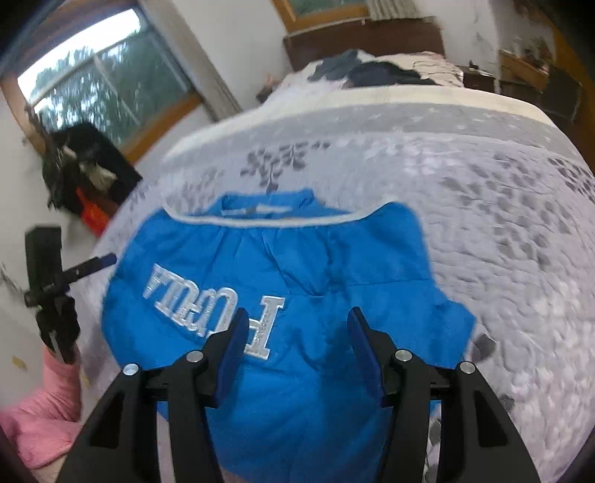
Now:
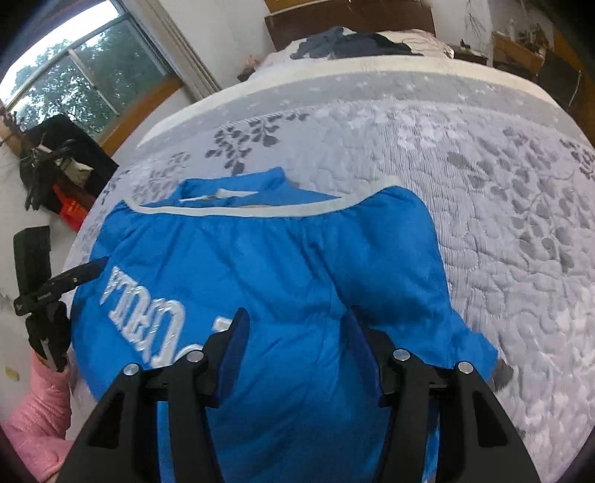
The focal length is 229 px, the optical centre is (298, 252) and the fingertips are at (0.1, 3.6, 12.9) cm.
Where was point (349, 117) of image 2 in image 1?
[364, 147]
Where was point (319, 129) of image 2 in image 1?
[340, 156]
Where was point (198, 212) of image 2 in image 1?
[243, 222]
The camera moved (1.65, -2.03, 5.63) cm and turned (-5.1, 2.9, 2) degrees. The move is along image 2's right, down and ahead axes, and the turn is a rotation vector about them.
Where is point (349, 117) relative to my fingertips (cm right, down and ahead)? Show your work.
Same point in image 1: (364, 147)
Lens distortion: too large to triangulate
Estimated depth ≈ 26.5 cm
Right of the camera ≈ 6.8 cm
Down from the camera ≈ -18.3 cm
From the fingertips = (right, down, depth) - fingertips = (6.8, -18.3, 26.5) - (0.1, 3.6, 12.9) = (6.7, -21.9, 13.6) cm
Between the fingers? no
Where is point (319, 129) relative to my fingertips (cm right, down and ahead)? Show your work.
Same point in image 1: (340, 156)
Lens distortion: too large to triangulate
Estimated depth ≈ 27.2 cm
Right of the camera ≈ 2.8 cm
Down from the camera ≈ -16.4 cm
From the fingertips = (right, down, depth) - fingertips = (2.8, -16.4, 27.2) - (0.1, 3.6, 12.9) = (2.7, -20.0, 14.3) cm
Between the fingers? no
